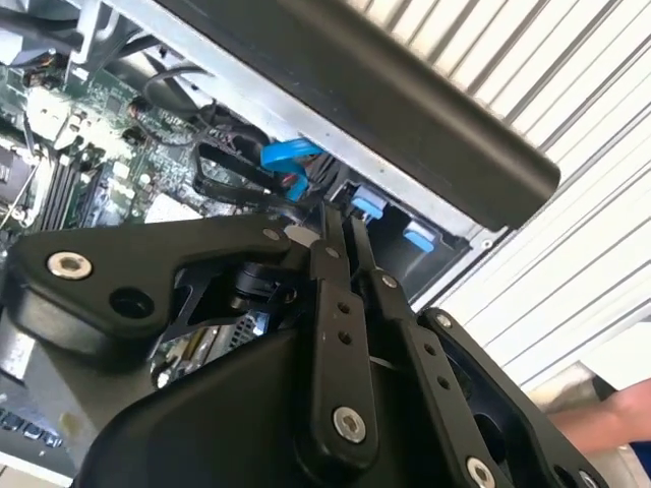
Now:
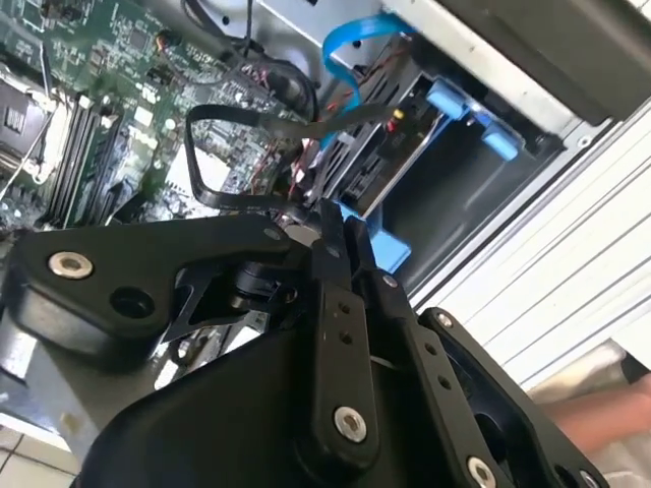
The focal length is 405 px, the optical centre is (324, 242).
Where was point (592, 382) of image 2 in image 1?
[565, 399]
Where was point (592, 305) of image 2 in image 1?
[549, 338]
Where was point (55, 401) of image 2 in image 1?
on the gripper
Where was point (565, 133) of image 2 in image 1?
[470, 236]
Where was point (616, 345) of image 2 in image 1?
[585, 366]
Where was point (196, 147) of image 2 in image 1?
[171, 199]
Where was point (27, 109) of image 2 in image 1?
[13, 163]
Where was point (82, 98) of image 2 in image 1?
[63, 156]
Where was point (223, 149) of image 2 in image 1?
[196, 200]
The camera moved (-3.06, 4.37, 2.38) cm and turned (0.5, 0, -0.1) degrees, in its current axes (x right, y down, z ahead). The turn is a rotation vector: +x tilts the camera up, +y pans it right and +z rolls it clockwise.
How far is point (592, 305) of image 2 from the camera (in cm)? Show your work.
Match in image 1: (549, 338)
Lens distortion: small
With the camera's turn undone = (549, 338) rotated by (-0.5, 0, 0.1) degrees = (549, 342)
Disparity in x = 549 − 592 = -43 px
Pixels from centre = 549 − 324 = 225 px
Depth = (focal length × move right − pixels from centre × move ahead) ÷ disparity = (405 × (-3.06) − 225 × 2.38) ÷ (-43) = (-1239.3 − 535.5) ÷ (-43) = -1774.8 ÷ (-43) = 41.3 cm
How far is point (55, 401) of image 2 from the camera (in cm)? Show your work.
Match in image 1: it moves with the camera, so can't triangulate
Estimated depth ≈ 6.5 cm
